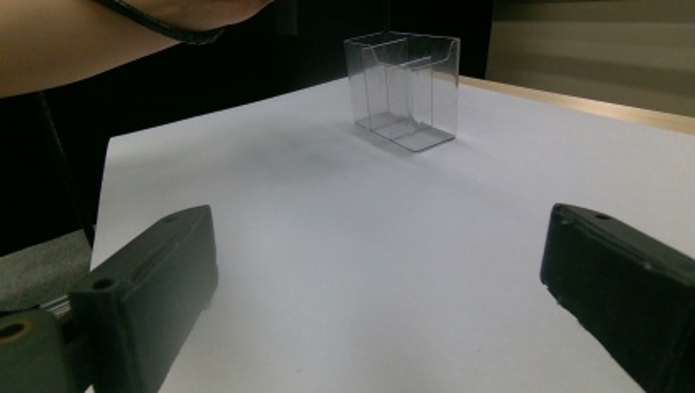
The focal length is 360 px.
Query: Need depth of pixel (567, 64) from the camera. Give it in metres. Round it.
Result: Roughly 1.32 m.
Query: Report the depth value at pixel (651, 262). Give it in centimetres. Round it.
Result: It's roughly 6 cm from the lens.
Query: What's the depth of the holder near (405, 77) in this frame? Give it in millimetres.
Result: Approximately 325 mm.
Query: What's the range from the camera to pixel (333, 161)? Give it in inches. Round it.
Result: 15 in.
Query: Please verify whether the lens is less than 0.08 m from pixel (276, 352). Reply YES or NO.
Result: NO
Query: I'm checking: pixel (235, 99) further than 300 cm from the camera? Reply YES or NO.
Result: NO
